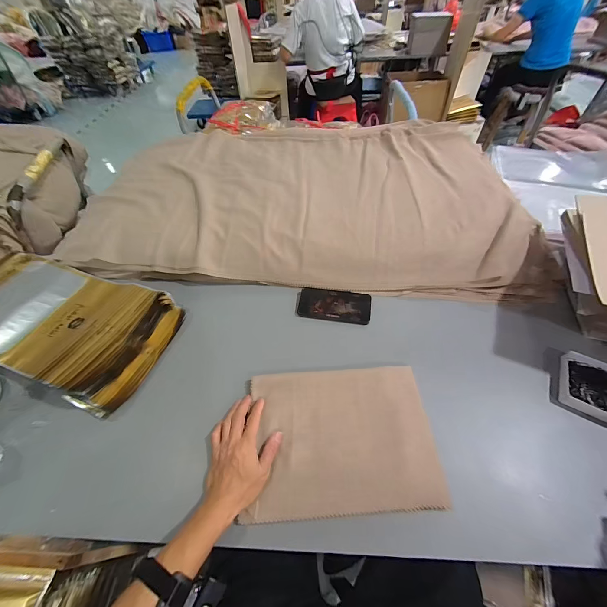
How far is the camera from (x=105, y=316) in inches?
22.02

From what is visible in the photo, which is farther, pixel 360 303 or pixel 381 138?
pixel 381 138

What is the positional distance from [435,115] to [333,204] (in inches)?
82.39

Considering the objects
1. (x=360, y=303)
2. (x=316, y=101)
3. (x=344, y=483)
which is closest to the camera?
(x=344, y=483)

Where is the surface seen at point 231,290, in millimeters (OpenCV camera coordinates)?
(-177, -32, 662)

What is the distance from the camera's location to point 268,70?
215.9 centimetres

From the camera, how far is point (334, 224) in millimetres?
679

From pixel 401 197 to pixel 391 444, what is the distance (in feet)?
2.02

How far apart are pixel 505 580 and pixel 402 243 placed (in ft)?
3.18

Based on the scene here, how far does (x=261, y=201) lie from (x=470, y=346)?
61.8 centimetres

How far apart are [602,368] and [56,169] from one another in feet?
5.07

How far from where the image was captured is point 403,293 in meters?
0.64

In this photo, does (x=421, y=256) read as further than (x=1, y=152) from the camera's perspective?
No

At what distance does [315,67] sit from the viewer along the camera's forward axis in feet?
6.53

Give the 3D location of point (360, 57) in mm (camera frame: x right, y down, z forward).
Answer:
(421, -1808, 1965)

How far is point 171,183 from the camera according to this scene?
815 mm

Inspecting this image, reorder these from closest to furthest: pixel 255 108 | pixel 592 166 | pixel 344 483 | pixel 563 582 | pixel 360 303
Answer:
pixel 344 483 → pixel 360 303 → pixel 563 582 → pixel 592 166 → pixel 255 108

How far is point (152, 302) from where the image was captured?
0.57m

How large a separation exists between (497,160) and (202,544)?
4.551 feet

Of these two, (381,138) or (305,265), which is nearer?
(305,265)

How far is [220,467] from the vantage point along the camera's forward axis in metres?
0.41

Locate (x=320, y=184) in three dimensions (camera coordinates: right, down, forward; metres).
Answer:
(0.049, -0.352, 0.793)

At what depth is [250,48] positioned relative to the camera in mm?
2083
